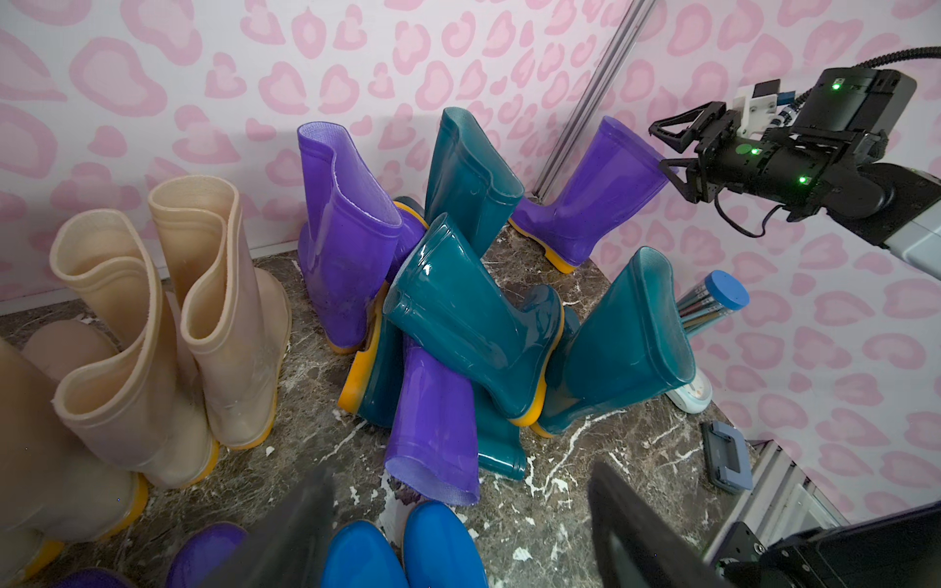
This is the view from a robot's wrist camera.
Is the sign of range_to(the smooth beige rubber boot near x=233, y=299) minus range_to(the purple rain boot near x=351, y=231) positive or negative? negative
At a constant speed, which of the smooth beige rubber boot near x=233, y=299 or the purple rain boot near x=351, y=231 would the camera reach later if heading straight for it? the purple rain boot
